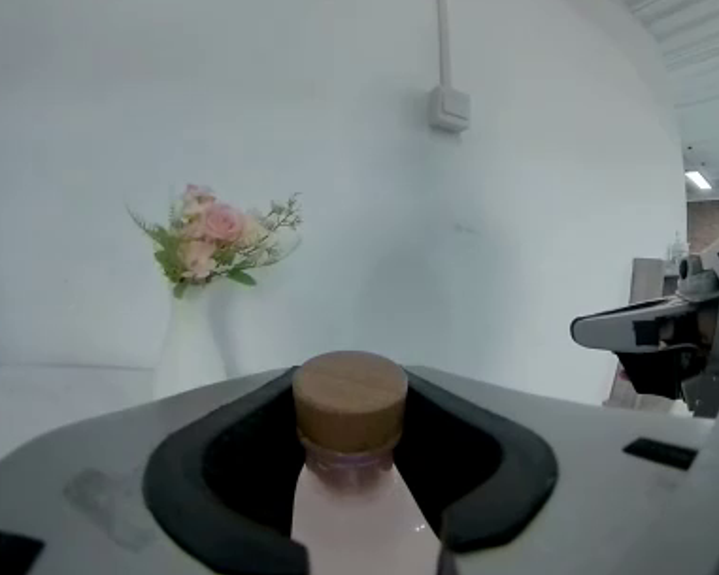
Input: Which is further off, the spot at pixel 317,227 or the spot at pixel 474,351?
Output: the spot at pixel 474,351
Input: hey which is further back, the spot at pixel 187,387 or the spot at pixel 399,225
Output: the spot at pixel 399,225
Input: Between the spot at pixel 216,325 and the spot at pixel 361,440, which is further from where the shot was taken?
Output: the spot at pixel 216,325
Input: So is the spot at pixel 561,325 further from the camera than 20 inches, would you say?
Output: yes
